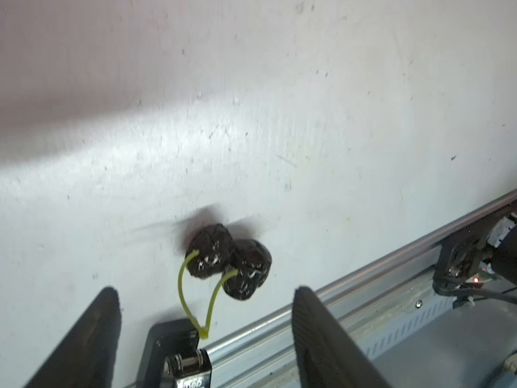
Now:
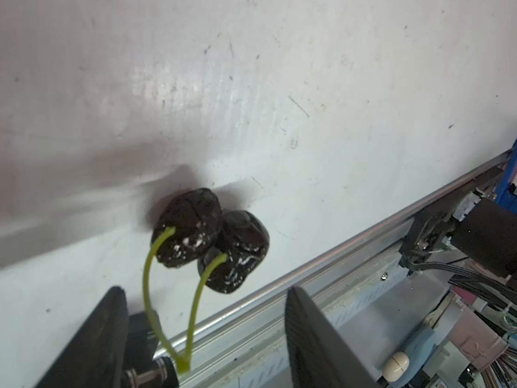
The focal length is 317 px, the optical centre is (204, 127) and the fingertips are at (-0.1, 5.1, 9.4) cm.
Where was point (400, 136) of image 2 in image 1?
[394, 172]
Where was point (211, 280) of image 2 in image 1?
[229, 290]
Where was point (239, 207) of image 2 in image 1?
[250, 237]
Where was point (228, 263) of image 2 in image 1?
[240, 276]
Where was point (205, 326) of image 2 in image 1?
[236, 337]
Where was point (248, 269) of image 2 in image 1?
[256, 281]
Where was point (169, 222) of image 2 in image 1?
[194, 246]
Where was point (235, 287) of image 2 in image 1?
[248, 296]
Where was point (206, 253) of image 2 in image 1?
[224, 269]
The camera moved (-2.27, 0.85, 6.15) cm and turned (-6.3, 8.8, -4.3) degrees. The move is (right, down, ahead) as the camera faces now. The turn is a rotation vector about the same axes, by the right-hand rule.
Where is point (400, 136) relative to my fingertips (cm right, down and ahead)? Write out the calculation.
In image 1: (394, 172)
Lens distortion: small
With the camera's turn undone = (394, 172) rotated by (6.3, -8.8, 4.3) degrees = (329, 146)
Shift in x = 329 - 400 = -71 px
Pixels from centre = 329 - 204 = 125 px
Depth = (focal length * move right - pixels from centre * move ahead) / shift = (317 * (-2.27) - 125 * 6.15) / (-71) = (-719.59 - 768.75) / (-71) = -1488.34 / (-71) = 21.0 cm
Right of the camera = (x - centre x) * depth / focal length = (400 - 204) * 21.0 / 317 = 13.0 cm
Down from the camera = (y - centre y) * depth / focal length = (136 - 127) * 21.0 / 317 = 0.6 cm
From the fingertips = (right, down, depth) - fingertips = (13.0, 0.6, 21.0) - (-0.1, 5.1, 9.4) = (13.1, -4.5, 11.6) cm
Would closing now pinch that exact spot? no
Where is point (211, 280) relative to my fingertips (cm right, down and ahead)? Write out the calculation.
In image 1: (229, 290)
Lens distortion: small
With the camera's turn undone = (229, 290) rotated by (6.3, -8.8, 4.3) degrees = (170, 248)
Shift in x = 170 - 211 = -41 px
Pixels from centre = 170 - 204 = -34 px
Depth = (focal length * move right - pixels from centre * move ahead) / shift = (317 * (-2.27) - (-34) * 6.15) / (-41) = (-719.59 - (-209.1)) / (-41) = -510.49 / (-41) = 12.5 cm
Right of the camera: about 0.3 cm
Down from the camera: about 5.7 cm
From the fingertips = (right, down, depth) - fingertips = (0.3, 5.7, 12.5) - (-0.1, 5.1, 9.4) = (0.4, 0.6, 3.1) cm
Would closing now pinch that exact spot? no
